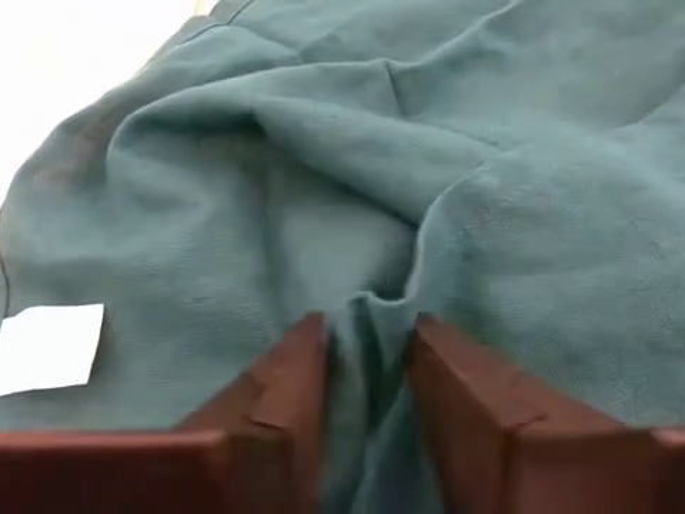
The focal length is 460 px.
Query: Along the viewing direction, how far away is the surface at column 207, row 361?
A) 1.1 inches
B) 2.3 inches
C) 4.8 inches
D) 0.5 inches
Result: C
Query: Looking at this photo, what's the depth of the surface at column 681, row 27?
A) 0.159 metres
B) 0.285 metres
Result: A
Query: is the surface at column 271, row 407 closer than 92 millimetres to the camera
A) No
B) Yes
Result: B
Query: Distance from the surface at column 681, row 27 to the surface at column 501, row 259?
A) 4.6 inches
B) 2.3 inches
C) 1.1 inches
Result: A
